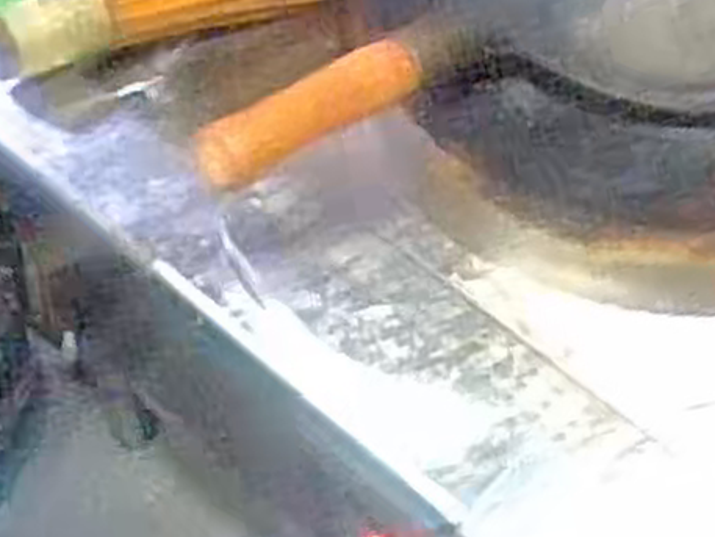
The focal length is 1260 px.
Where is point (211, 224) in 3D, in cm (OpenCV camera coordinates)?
(-9.0, -2.7, 77.8)

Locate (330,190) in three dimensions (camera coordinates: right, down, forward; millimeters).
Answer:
(-18, -54, 870)

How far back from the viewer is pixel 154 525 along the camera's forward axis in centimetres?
147.0

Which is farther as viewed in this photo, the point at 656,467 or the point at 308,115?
the point at 656,467

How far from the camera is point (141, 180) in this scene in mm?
812

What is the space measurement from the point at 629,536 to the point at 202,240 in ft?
1.046

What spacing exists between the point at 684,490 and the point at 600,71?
0.890 ft

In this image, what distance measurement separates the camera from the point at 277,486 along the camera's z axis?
1447mm

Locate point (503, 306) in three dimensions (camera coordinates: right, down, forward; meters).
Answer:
(0.094, 0.024, 0.813)

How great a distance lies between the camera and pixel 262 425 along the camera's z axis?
57.18 inches

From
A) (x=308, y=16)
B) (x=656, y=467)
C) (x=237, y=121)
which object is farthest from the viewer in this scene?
(x=308, y=16)

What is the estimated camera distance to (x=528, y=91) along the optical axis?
0.770 meters

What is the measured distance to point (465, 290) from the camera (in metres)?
0.820

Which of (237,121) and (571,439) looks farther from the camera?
(571,439)

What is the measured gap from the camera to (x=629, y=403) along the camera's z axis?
2.518 ft

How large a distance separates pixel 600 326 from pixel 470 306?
0.272 ft

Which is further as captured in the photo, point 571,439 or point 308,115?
point 571,439

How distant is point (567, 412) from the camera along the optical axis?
2.546 ft

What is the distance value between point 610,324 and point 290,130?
0.918ft

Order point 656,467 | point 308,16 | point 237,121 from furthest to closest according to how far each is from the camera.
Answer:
point 308,16, point 656,467, point 237,121

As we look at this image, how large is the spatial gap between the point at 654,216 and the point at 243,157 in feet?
0.894

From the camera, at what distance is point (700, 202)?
75.2 cm

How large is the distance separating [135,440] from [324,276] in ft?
2.542
